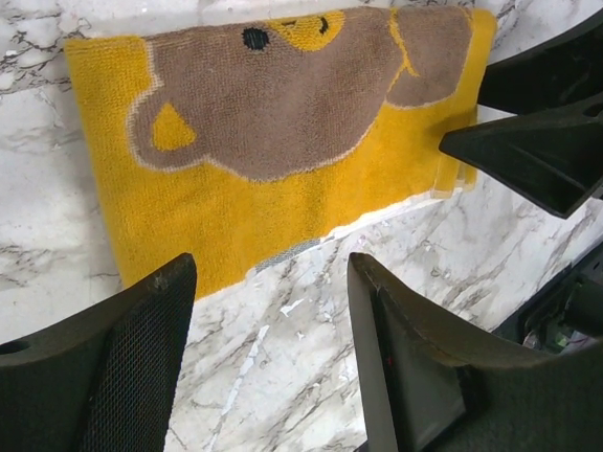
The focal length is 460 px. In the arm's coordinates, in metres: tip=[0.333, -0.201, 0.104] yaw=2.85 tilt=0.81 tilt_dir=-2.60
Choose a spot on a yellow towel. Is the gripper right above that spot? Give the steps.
Yellow towel: at (265, 125)
Going straight down, the gripper lands at: (189, 211)
Offset right in the image ≈ 0.041 m
Offset up in the image ≈ 0.034 m
Image right, in the arm's axes = (cos(yaw), sin(yaw)) = (cos(2.85), sin(2.85)) = (-0.958, 0.287)
Image up, in the arm's axes = (-sin(yaw), cos(yaw)) = (-0.287, -0.958)
Move = offset right · image right + offset up · image up = 0.041 · (-0.958, 0.287) + 0.034 · (-0.287, -0.958) = (-0.049, -0.021) m
New position = tip + move = (0.333, -0.201) + (-0.049, -0.021) = (0.284, -0.222) m
Length of the move = √((-0.049)² + (-0.021)²) = 0.053 m
Lined up (within 0.02 m)? 0.053 ≥ 0.02, so no
